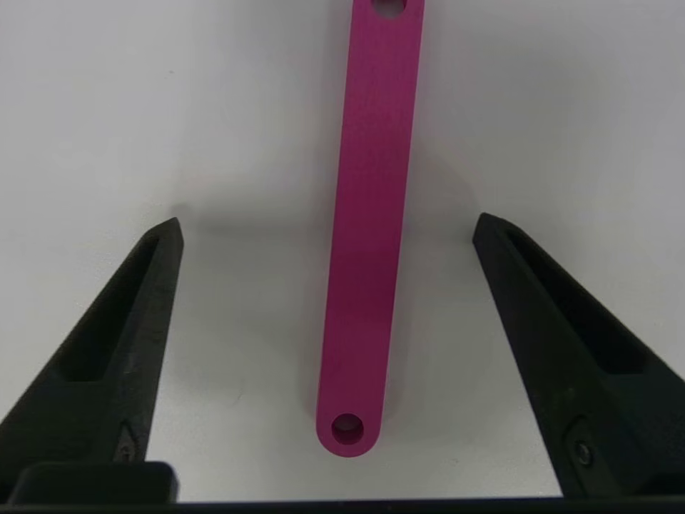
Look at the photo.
Less than 7 cm between the lens and the spot at (188, 200)?
Options: Yes | No
No
How far from the spot at (604, 178) is the spot at (407, 483)?
Options: 76.9 cm | 20.3 cm | 39.5 cm | 10.4 cm
10.4 cm
Is the spot at (604, 178) more distant from the camera than 9 cm?
Options: Yes | No
Yes
From where this photo was taken, how far away is the spot at (609, 52)?
Options: 21.8 cm | 7.8 cm | 13.0 cm
13.0 cm
need distance the spot at (609, 52) to the spot at (164, 124)
Options: 12.5 cm | 6.9 cm
12.5 cm
Please tell me the depth of the spot at (633, 168) as seen from the camera.
Options: 13.4 cm | 8.4 cm
13.4 cm
